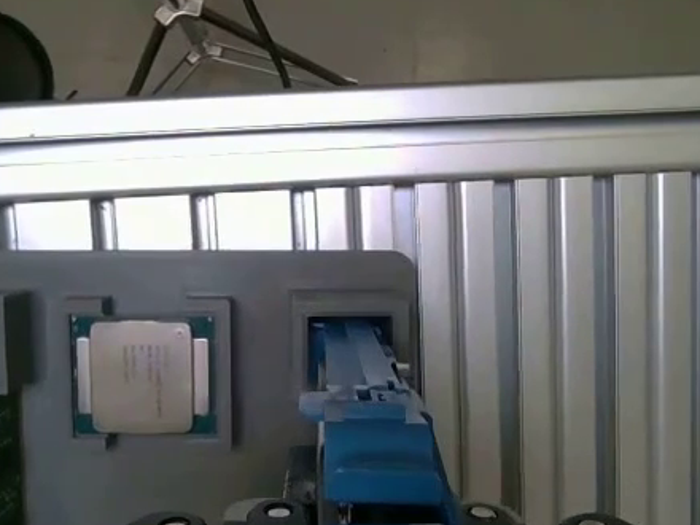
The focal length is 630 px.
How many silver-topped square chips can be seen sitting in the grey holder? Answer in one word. One
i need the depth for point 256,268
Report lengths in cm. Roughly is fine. Around 24 cm.
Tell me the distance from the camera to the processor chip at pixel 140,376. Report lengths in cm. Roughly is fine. Around 23 cm.
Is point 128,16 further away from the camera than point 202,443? Yes.
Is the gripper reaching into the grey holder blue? Yes, it's blue.
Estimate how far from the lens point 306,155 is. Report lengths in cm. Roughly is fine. Around 25 cm.
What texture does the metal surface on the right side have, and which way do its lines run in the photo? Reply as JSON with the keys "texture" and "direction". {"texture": "ridged", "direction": "vertical"}
